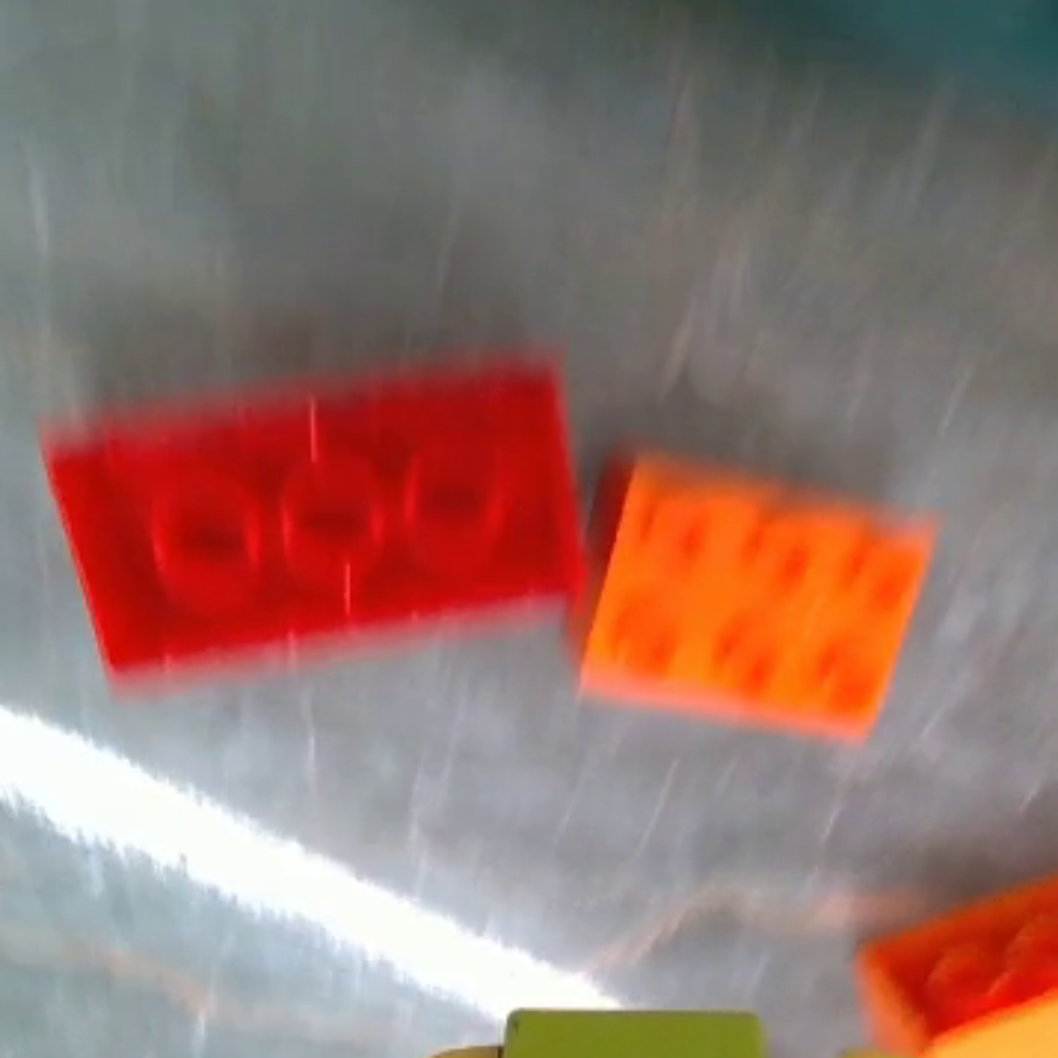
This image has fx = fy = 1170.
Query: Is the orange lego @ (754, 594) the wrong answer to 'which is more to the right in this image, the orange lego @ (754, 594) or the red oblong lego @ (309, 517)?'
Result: no
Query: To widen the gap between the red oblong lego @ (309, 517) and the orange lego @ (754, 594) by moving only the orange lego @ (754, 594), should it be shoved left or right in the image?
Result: right
